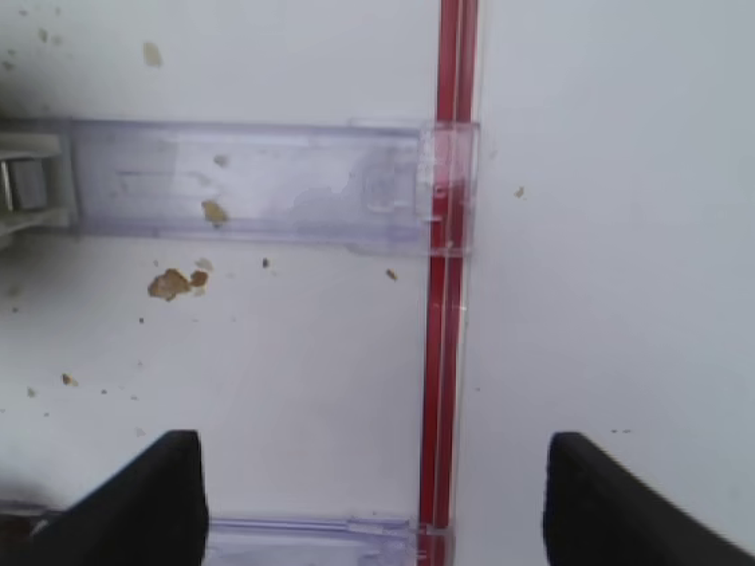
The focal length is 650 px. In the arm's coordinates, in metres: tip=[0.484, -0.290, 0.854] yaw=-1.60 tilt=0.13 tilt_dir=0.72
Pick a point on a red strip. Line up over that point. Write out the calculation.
Red strip: at (449, 268)
Going straight down, the gripper lands at: (399, 330)
Gap right in the picture ≈ 0.015 m
Gap up in the picture ≈ 0.020 m
Picture right, in the arm's axes = (cos(yaw), sin(yaw)) = (cos(-1.60), sin(-1.60)) = (-0.029, -1.000)
Picture up, in the arm's axes = (-sin(yaw), cos(yaw)) = (1.000, -0.029)
Move = gap right * picture right + gap up * picture up = 0.015 * (-0.029, -1.000) + 0.020 * (1.000, -0.029) = (0.020, -0.016) m
Target = tip + move = (0.484, -0.290) + (0.020, -0.016) = (0.504, -0.306) m
Distance to move = sqrt(0.020^2 + (-0.016)^2) = 0.026 m
Lined up before the move (within 0.02 m)? 0.026 >= 0.02, so no
